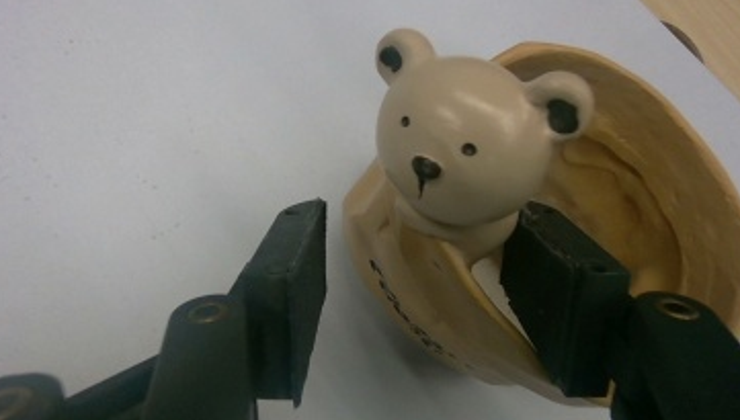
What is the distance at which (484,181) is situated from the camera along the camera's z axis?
0.068 metres

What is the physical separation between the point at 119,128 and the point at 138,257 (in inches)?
1.85

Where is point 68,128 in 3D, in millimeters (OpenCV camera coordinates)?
(-103, -28, 153)

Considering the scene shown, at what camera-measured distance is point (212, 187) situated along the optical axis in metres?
0.155

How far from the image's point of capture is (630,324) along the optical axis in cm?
6.7

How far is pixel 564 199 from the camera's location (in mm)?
122

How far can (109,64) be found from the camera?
6.37 inches

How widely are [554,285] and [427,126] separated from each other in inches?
1.40

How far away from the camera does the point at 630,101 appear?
0.083 m

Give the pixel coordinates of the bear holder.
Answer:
(558, 218)

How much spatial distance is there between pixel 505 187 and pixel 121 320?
0.126 metres

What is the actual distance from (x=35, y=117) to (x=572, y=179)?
17.2cm

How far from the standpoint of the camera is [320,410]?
0.139 meters

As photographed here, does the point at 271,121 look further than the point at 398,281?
Yes

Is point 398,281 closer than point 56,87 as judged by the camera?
Yes

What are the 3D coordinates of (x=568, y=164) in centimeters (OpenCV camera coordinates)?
(5.0, -1.1, 11.2)

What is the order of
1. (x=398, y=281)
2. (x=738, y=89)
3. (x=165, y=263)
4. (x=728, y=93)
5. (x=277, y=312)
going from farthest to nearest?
(x=738, y=89) > (x=728, y=93) > (x=165, y=263) > (x=398, y=281) > (x=277, y=312)

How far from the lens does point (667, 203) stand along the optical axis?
0.089 m
